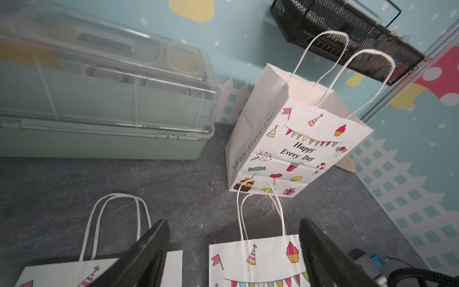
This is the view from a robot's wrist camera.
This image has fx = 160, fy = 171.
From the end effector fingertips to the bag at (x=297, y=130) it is 248 millimeters.
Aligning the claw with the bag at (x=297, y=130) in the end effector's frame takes 123 millimeters right and 35 millimeters down.
